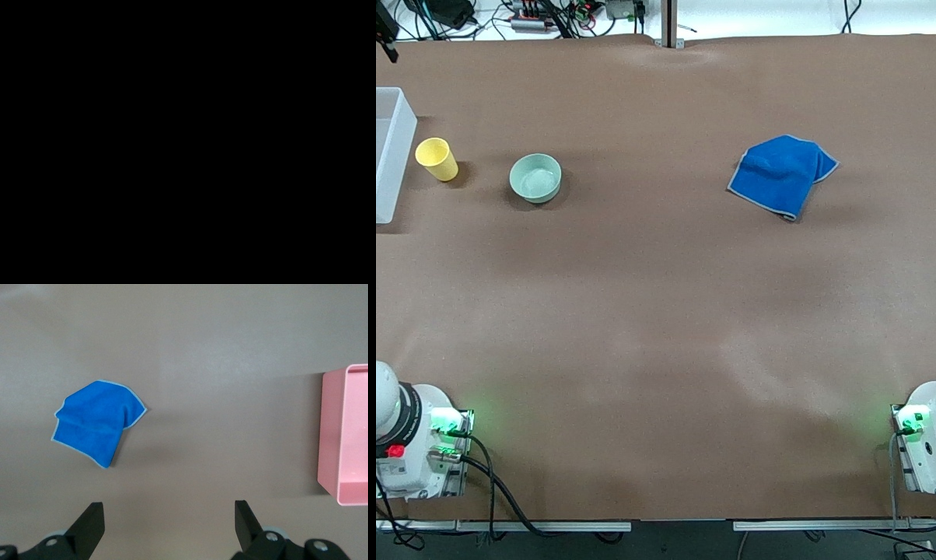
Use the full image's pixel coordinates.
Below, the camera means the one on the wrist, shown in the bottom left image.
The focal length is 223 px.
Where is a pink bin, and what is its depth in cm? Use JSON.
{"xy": [330, 428], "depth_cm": 53.5}
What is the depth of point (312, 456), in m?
0.599
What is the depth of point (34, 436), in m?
0.620
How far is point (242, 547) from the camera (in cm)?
12.8
